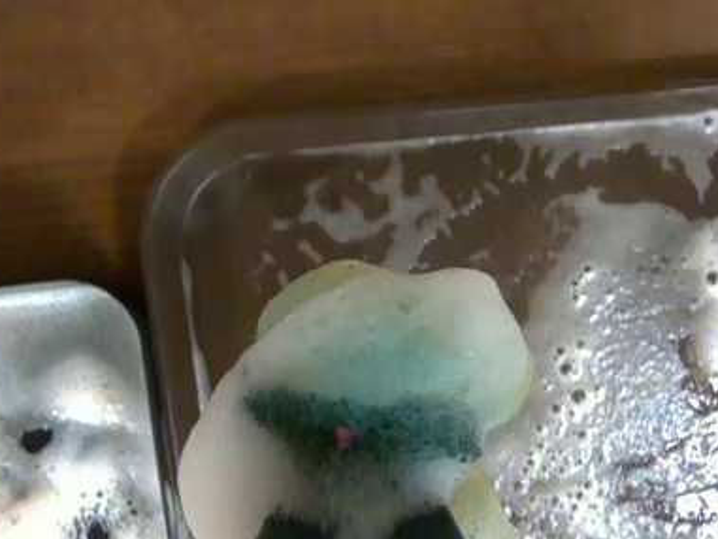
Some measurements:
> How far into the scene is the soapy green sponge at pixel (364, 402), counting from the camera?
3.4 inches
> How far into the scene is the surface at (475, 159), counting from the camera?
10.1 inches
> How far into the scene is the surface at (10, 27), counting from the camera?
9.3 inches
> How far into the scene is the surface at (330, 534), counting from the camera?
2.5 inches
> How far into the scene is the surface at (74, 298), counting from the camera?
9.8 inches
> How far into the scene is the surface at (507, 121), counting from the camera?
10.1 inches
